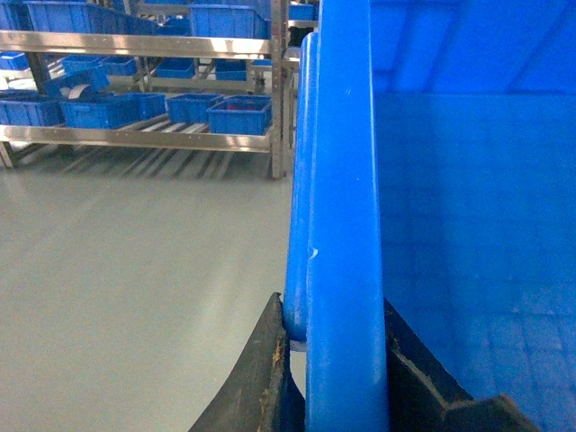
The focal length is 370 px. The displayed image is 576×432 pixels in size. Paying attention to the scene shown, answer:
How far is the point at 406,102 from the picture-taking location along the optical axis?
0.921 ft

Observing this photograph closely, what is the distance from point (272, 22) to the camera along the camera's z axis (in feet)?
6.267

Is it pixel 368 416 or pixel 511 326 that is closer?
pixel 368 416

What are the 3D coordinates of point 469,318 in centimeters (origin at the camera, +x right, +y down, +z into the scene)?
(10.7, 5.8, 22.5)

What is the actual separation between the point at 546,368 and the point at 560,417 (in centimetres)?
2.5

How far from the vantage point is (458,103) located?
0.919ft

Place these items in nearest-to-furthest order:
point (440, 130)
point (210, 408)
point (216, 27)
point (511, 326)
point (210, 408)
point (511, 326)
point (440, 130)
point (216, 27)

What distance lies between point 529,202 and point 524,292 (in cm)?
6.5

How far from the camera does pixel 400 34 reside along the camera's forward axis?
229 millimetres

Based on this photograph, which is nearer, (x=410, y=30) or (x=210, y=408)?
(x=210, y=408)

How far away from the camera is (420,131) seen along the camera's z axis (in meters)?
0.275

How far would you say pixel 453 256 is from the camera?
240 millimetres

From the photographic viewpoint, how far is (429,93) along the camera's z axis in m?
0.280

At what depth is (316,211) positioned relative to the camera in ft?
0.261

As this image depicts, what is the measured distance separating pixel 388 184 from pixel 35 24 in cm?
252.7

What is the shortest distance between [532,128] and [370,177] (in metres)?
0.258

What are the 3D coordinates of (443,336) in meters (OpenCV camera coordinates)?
(0.089, 0.068, 0.220)
